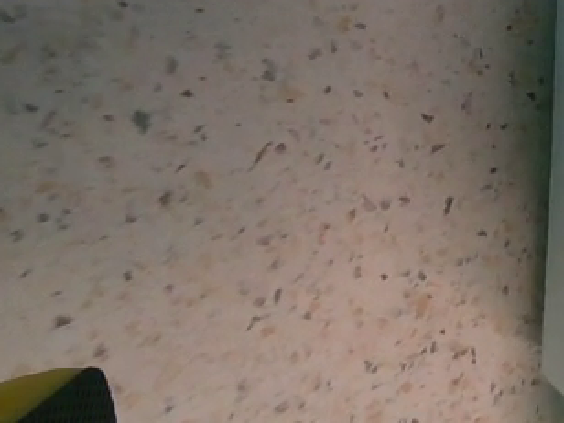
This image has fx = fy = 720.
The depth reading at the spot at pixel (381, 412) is 170 millimetres.
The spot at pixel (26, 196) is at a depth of 136 millimetres.
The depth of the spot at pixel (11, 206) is 136 millimetres.
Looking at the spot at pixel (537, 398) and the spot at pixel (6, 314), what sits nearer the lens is the spot at pixel (6, 314).
